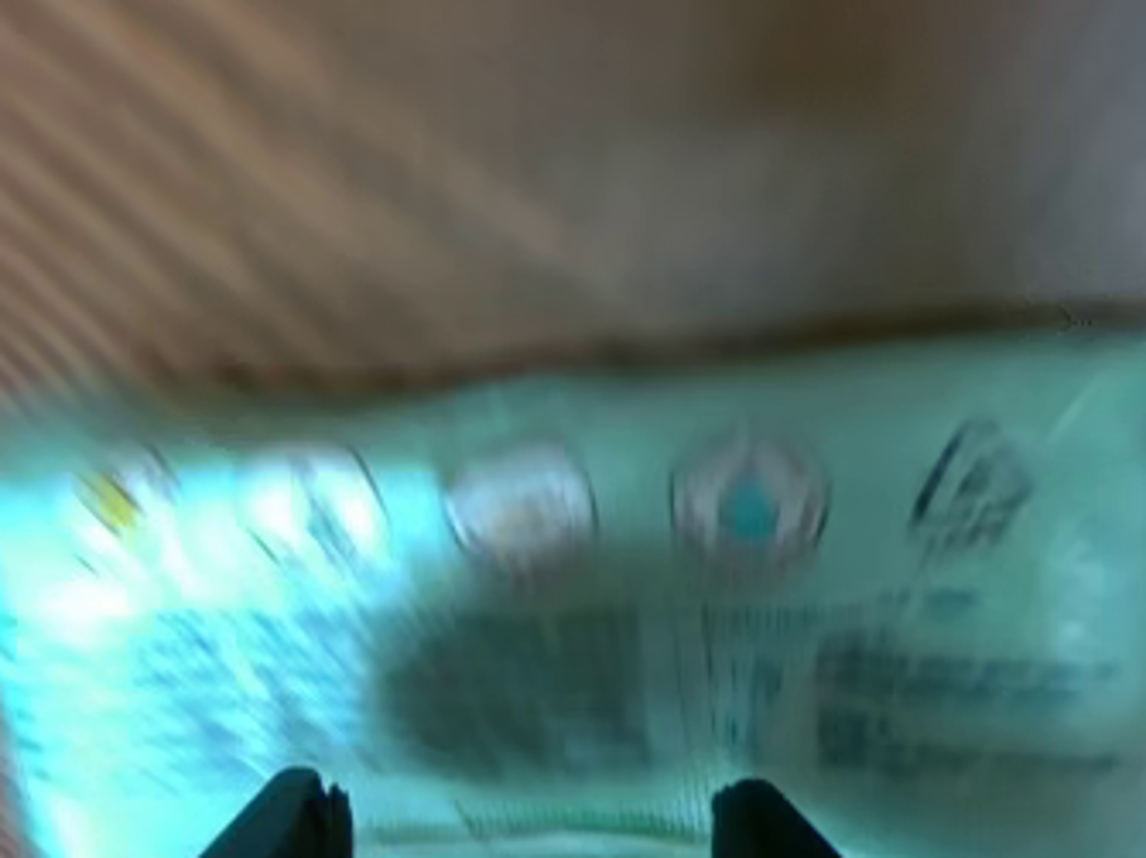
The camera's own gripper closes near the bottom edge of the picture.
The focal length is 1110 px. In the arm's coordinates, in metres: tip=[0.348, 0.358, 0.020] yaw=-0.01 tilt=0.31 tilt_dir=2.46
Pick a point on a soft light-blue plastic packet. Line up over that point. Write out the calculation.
Soft light-blue plastic packet: at (552, 599)
Going straight down, the gripper lands at: (595, 735)
Offset right in the image ≈ -0.005 m
Offset up in the image ≈ 0.014 m
Image right, in the arm's axes = (cos(yaw), sin(yaw)) = (cos(-0.01), sin(-0.01)) = (1.000, -0.010)
Image up, in the arm's axes = (-sin(yaw), cos(yaw)) = (0.010, 1.000)
Move = offset right · image right + offset up · image up = -0.005 · (1.000, -0.010) + 0.014 · (0.010, 1.000) = (-0.005, 0.014) m
Goal = tip + move = (0.348, 0.358) + (-0.005, 0.014) = (0.343, 0.372) m
Length of the move = √((-0.005)² + 0.014²) = 0.015 m
Lined up before the move (within 0.02 m)? 0.015 < 0.02, so yes
